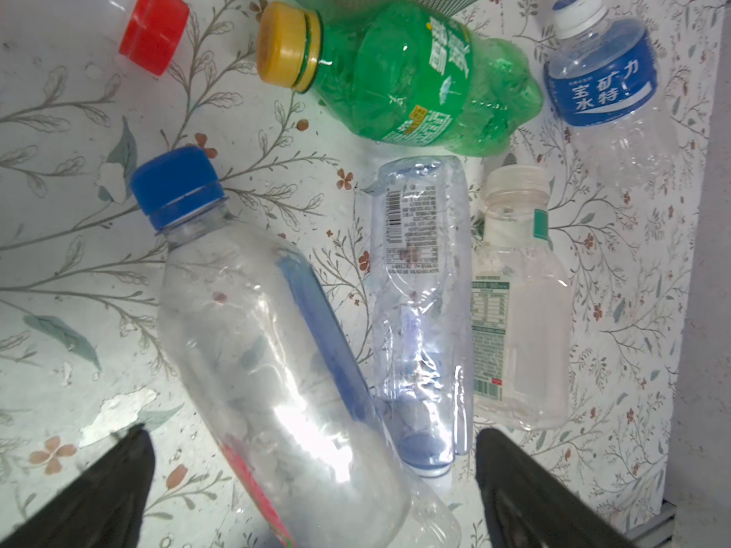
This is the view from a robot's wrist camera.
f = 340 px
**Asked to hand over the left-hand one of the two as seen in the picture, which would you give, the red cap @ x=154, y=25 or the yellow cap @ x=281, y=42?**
the red cap

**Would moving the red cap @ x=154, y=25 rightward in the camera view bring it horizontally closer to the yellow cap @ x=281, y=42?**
yes

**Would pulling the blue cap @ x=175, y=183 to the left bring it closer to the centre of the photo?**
no

